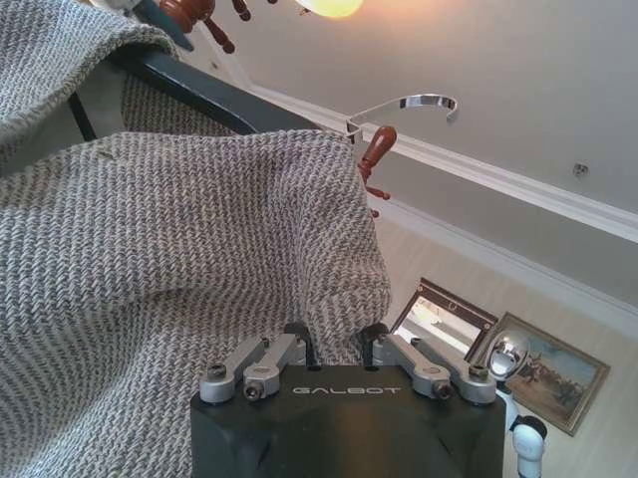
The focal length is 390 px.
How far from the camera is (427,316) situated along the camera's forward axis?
11.517 ft

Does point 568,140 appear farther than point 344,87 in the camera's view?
No

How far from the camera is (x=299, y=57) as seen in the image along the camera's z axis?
314.3 centimetres

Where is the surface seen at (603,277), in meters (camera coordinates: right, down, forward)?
(2.181, 0.266, 2.921)

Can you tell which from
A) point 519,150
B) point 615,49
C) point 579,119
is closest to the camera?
point 615,49

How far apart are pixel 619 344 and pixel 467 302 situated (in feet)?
3.705

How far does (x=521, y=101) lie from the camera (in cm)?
216.1

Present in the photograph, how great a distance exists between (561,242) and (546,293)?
2.071 ft

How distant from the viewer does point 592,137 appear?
2.072 meters

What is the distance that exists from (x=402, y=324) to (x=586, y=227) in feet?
5.410

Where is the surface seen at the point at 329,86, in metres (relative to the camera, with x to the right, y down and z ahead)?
(0.126, -1.301, 3.246)

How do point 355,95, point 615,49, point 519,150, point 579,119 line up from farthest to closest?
point 355,95, point 519,150, point 579,119, point 615,49

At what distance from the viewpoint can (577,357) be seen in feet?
9.906

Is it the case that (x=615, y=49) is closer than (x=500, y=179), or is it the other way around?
(x=615, y=49)

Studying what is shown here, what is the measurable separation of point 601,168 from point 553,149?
270 mm

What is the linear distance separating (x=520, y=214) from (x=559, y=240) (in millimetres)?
336

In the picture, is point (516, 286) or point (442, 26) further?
point (516, 286)

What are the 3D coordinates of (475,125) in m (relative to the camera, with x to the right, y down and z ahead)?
(1.058, -0.767, 2.563)

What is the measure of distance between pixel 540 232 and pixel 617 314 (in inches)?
37.56

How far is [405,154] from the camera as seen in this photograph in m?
3.181

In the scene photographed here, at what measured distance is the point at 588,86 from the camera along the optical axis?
183.9 cm

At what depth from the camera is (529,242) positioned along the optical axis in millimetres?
3151

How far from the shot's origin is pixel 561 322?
317.0 centimetres
